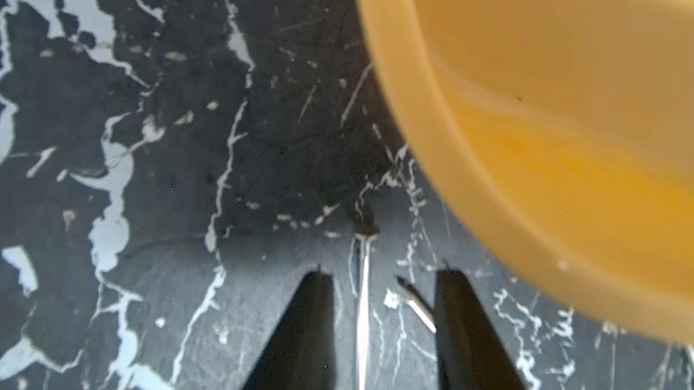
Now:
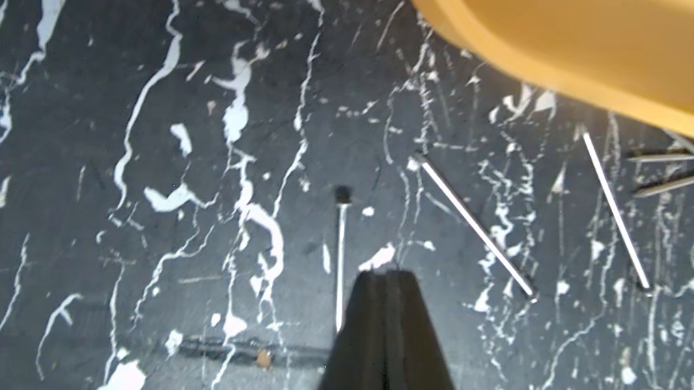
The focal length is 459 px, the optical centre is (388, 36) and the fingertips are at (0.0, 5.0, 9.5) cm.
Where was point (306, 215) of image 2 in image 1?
[223, 379]
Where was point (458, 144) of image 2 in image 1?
[464, 267]
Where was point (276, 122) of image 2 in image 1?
[176, 240]
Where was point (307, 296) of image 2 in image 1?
out of view
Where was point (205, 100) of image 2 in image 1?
[58, 208]
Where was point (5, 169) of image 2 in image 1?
out of view
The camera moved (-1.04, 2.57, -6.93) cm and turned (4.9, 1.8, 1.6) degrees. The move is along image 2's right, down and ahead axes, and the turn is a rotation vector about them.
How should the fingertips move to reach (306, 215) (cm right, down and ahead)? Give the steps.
In image 1: (223, 379)
Lens distortion: small
With the camera's turn undone = (223, 379) rotated by (-4.9, -1.8, -1.6) degrees = (205, 455)
Shift in y = 455 - 215 = 240 px
Pixels from centre = 455 - 36 = 419 px
Depth = (focal length * move down - pixels from centre * move ahead) / shift = (459 * 2.57 - 419 * (-6.93)) / 240 = (1179.63 - (-2903.67)) / 240 = 4083.3 / 240 = 17.0 cm
Right of the camera ≈ -3.0 cm
Down from the camera ≈ 6.2 cm
Offset = (right, down, depth) - fingertips = (-3.0, 6.2, 17.0) - (0.0, 5.0, 9.5) = (-3.0, 1.2, 7.5) cm
Would closing now pinch that exact spot? no
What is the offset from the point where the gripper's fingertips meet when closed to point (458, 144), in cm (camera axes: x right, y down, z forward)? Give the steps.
In image 1: (464, 267)
Lens distortion: small
With the camera's turn undone = (464, 267) rotated by (-4.9, -1.8, -1.6) degrees = (460, 315)
Shift in y = 315 - 144 = 171 px
Pixels from centre = 315 - 36 = 279 px
Depth = (focal length * move down - pixels from centre * move ahead) / shift = (459 * 2.57 - 279 * (-6.93)) / 171 = (1179.63 - (-1933.47)) / 171 = 3113.1 / 171 = 18.2 cm
Right of the camera ≈ 2.8 cm
Down from the camera ≈ 4.0 cm
Offset = (right, down, depth) - fingertips = (2.8, 4.0, 18.2) - (0.0, 5.0, 9.5) = (2.8, -1.0, 8.7) cm
Would closing now pinch that exact spot? no
